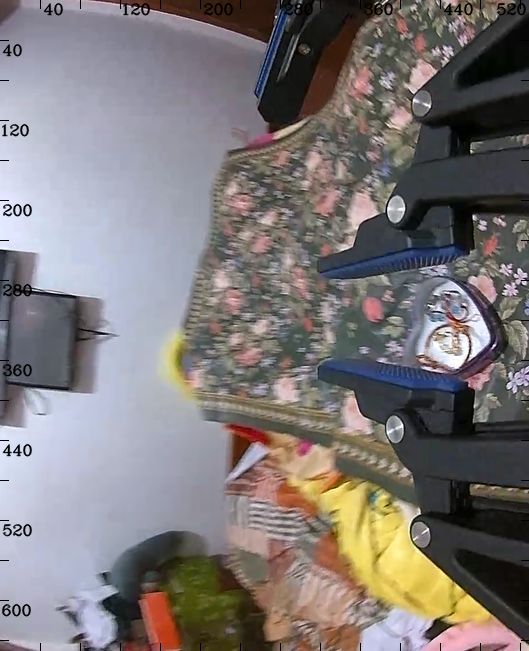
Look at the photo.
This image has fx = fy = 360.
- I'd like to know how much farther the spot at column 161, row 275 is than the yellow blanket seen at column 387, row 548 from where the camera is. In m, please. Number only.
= 1.2
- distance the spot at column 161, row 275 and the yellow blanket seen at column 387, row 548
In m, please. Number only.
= 1.4
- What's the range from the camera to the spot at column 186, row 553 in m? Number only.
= 1.5
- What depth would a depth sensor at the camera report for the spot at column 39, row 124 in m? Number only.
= 1.3
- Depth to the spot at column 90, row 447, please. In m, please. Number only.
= 1.3
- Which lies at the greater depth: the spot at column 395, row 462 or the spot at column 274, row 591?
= spot at column 274, row 591
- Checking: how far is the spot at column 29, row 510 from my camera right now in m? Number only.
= 1.2
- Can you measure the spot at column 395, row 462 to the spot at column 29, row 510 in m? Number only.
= 1.6
